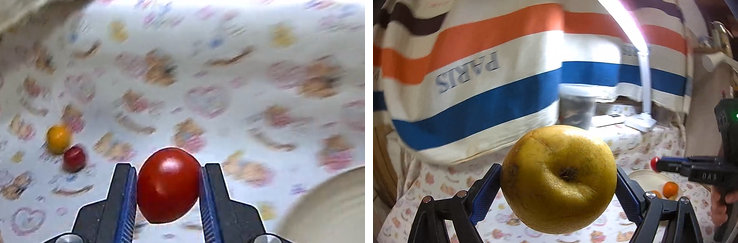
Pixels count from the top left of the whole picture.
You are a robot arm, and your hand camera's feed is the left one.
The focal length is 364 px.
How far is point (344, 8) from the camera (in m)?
0.220
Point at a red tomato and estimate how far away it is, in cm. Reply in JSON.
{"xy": [168, 193], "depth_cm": 12.3}
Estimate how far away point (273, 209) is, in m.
0.264
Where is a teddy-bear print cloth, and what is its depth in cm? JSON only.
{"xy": [346, 95], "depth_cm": 25.4}
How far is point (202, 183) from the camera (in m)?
0.111
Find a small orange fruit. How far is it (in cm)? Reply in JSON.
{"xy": [59, 137], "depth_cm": 35.6}
